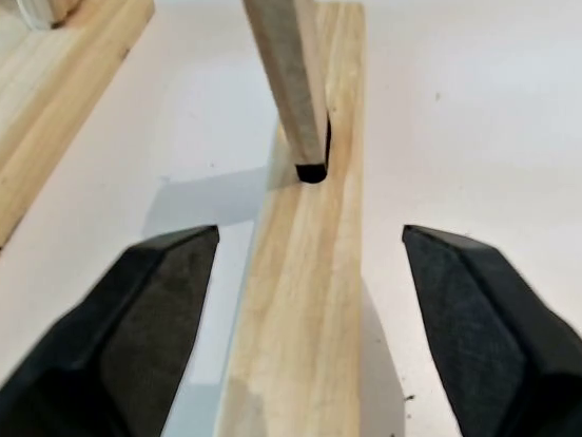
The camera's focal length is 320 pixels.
Straight-line distance, the loose leg seen at (294, 72) to the surface at (428, 264): 6 cm.
Of the surface at (356, 111) and the loose leg seen at (294, 72), the one in front from the camera's view is the loose leg seen at (294, 72).
Taking the surface at (428, 264) as the reference, the surface at (152, 205) is farther away by 6 cm.
